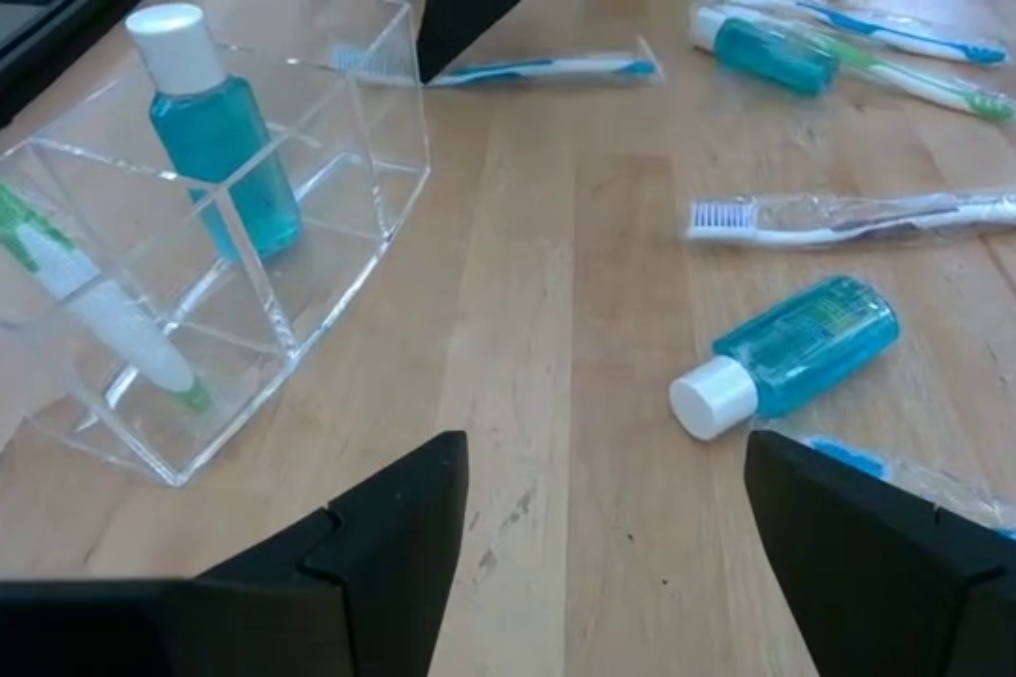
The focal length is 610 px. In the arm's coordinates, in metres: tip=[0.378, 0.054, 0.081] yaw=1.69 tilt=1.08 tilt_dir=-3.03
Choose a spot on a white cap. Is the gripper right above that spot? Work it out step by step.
White cap: pixel (714, 393)
Spot straight below the gripper: (579, 612)
Offset right in the image ≈ 0.044 m
Offset up in the image ≈ 0.061 m
Image right, in the arm's axes = (cos(yaw), sin(yaw)) = (cos(1.69), sin(1.69)) = (-0.119, 0.993)
Image up, in the arm's axes = (-sin(yaw), cos(yaw)) = (-0.993, -0.119)
Move = offset right * image right + offset up * image up = 0.044 * (-0.119, 0.993) + 0.061 * (-0.993, -0.119) = (-0.066, 0.036) m
Goal = tip + move = (0.378, 0.054) + (-0.066, 0.036) = (0.312, 0.090) m
Length of the move = sqrt((-0.066)^2 + 0.036^2) = 0.075 m
Lined up (within 0.02 m)? 0.075 >= 0.02, so no
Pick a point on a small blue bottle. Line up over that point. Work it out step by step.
Small blue bottle: pixel (809, 341)
Spot straight below the gripper: (579, 612)
Offset right in the image ≈ 0.082 m
Offset up in the image ≈ 0.084 m
Image right, in the arm's axes = (cos(yaw), sin(yaw)) = (cos(1.69), sin(1.69)) = (-0.119, 0.993)
Image up, in the arm's axes = (-sin(yaw), cos(yaw)) = (-0.993, -0.119)
Move = offset right * image right + offset up * image up = 0.082 * (-0.119, 0.993) + 0.084 * (-0.993, -0.119) = (-0.093, 0.071) m
Goal = tip + move = (0.378, 0.054) + (-0.093, 0.071) = (0.285, 0.125) m
Length of the move = sqrt((-0.093)^2 + 0.071^2) = 0.117 m
Lined up to begin with (within 0.02 m)? 0.117 >= 0.02, so no
